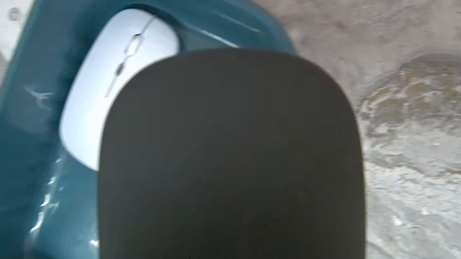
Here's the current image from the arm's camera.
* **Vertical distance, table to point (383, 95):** 0.0 cm.
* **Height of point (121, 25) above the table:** 3.0 cm.
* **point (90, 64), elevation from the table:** 3.0 cm.
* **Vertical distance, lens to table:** 24.8 cm.
